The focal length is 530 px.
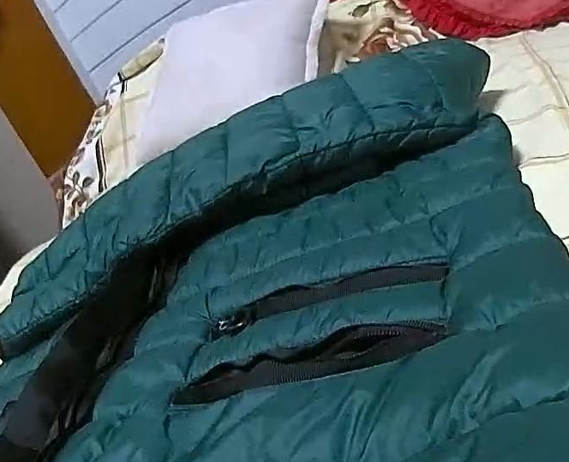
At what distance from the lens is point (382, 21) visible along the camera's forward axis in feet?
3.657

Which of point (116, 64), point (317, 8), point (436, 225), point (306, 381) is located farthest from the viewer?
point (116, 64)

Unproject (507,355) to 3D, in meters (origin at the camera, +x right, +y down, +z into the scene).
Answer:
(0.055, 0.029, 0.121)

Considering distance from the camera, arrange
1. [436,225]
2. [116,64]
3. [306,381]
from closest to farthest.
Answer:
[306,381], [436,225], [116,64]

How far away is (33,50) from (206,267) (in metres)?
1.509

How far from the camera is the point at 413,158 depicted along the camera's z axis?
0.313 meters

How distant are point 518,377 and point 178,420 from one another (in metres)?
0.119

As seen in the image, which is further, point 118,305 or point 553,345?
point 118,305

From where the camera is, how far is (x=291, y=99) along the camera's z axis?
391 millimetres

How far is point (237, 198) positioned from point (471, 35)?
0.904m

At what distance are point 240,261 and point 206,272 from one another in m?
0.024

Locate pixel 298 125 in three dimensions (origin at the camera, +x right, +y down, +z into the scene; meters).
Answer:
(0.007, -0.072, 0.356)

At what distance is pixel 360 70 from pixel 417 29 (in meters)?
0.809

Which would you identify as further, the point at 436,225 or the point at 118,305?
the point at 118,305

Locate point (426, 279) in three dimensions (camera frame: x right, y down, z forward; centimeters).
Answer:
(5.0, 1.6, 18.4)

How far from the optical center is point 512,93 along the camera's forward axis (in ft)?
1.448

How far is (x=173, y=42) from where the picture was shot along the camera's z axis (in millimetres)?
1131

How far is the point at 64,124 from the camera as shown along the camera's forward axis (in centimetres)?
156.7

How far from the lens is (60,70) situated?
1.481 m

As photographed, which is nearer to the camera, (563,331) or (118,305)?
(563,331)

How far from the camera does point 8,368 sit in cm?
39.6

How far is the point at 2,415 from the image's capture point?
0.298 m

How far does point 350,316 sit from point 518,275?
62mm
